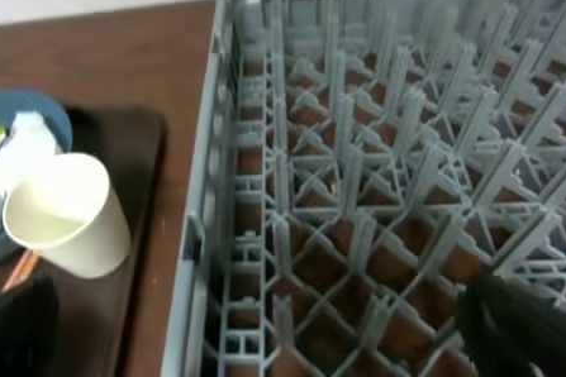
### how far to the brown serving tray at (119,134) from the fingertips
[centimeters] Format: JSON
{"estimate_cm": 37.2}

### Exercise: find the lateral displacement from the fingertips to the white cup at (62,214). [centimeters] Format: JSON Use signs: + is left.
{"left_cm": 15.0}

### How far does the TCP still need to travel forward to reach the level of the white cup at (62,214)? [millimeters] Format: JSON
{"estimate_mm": 201}

